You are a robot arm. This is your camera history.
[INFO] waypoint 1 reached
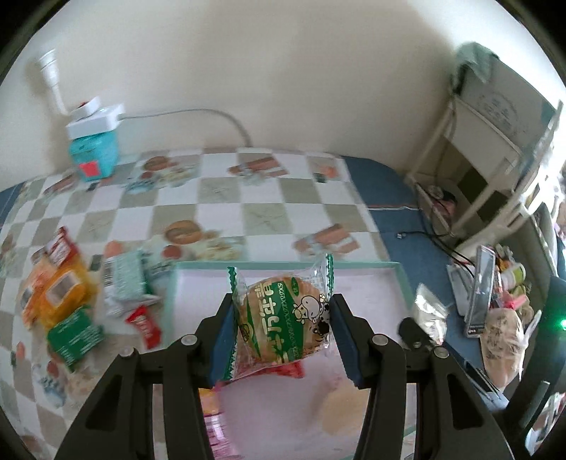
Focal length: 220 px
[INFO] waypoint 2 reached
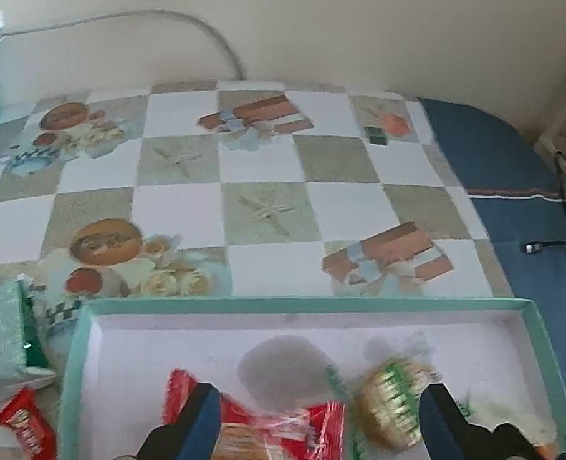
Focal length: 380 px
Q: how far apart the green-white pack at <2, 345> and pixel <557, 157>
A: about 612 mm
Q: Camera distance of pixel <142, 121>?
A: about 327 mm
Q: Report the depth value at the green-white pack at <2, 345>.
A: about 160 mm
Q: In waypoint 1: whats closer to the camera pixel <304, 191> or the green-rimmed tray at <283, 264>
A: the green-rimmed tray at <283, 264>
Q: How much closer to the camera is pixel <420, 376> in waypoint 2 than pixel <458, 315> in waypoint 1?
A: 93 mm
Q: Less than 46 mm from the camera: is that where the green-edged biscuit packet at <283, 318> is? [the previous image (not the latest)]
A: no
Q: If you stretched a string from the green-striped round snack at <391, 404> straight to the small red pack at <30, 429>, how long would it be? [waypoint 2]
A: about 193 mm
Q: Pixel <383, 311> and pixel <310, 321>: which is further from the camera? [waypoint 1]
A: pixel <383, 311>
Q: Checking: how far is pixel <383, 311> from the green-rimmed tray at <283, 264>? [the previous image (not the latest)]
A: about 152 mm
